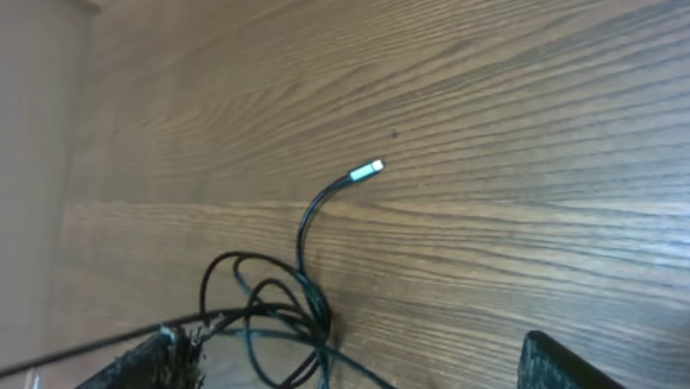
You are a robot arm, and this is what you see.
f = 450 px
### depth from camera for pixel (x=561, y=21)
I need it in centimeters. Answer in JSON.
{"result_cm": 28.0}

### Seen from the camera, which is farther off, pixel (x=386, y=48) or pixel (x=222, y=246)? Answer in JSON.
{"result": "pixel (x=222, y=246)"}

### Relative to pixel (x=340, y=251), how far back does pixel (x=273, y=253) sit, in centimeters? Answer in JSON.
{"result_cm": 5.8}

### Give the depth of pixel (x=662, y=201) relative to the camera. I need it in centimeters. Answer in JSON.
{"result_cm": 23.2}

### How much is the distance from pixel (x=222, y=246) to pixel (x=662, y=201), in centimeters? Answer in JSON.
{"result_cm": 40.8}

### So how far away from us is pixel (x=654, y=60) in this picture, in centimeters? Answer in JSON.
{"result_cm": 24.1}

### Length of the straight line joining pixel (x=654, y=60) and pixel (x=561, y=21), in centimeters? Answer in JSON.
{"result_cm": 6.3}

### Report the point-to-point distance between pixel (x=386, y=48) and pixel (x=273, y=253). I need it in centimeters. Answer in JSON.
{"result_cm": 21.6}

